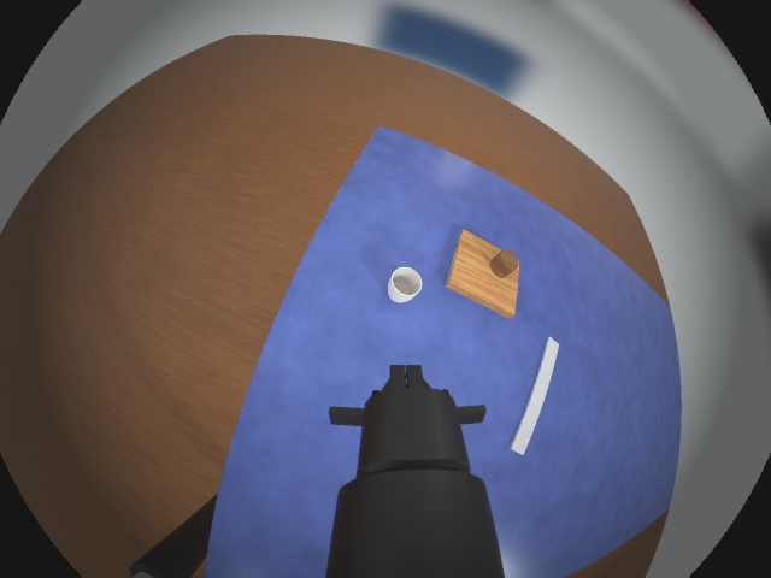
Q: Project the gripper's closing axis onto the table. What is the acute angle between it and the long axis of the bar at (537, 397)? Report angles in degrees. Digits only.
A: 58
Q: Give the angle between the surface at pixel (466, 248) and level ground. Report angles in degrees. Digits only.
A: 0
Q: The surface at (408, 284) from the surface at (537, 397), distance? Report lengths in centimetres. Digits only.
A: 32.1
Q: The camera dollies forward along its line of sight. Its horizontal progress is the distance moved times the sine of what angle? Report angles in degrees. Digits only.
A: 28
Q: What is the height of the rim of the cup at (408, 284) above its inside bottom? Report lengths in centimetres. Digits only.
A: 3.9
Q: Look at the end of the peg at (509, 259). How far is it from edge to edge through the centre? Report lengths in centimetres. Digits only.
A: 4.4
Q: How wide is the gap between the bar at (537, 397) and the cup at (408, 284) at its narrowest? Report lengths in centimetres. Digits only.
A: 28.7
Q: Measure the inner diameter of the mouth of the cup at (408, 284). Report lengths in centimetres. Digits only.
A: 4.4
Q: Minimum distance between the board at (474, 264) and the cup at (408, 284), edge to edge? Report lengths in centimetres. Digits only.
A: 6.5
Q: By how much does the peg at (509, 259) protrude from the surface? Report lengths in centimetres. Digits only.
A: 3.6
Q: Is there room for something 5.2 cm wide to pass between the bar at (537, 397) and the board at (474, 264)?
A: yes
